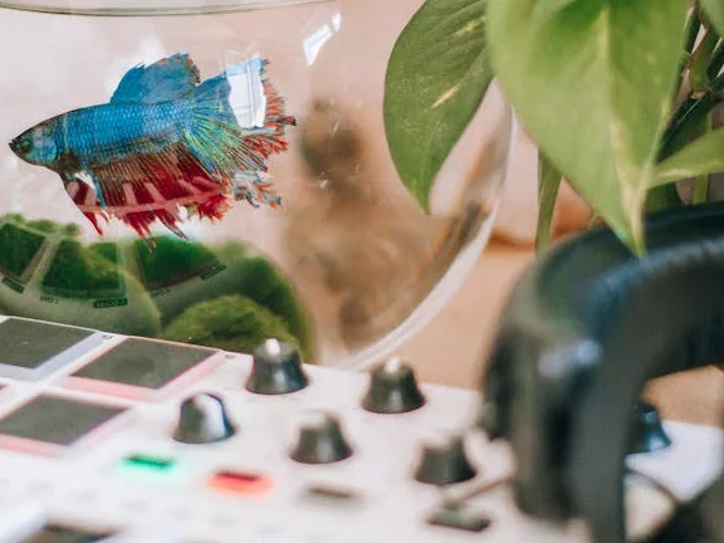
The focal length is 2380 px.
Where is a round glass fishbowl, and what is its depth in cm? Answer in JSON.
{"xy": [195, 107], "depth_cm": 62.0}
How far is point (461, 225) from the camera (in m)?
0.675
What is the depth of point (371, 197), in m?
0.646
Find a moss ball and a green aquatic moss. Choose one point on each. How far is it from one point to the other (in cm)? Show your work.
Moss ball: pixel (228, 324), depth ≈ 64.7 cm
Green aquatic moss: pixel (132, 283), depth ≈ 64.1 cm
Offset across the image ≈ 2.8 cm
Depth offset = 64.7 - 64.1 = 0.6 cm
Straight-line distance = √(offset across the image² + depth offset²) = √(2.8² + 0.6²) = 2.9 cm
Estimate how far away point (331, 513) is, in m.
0.522
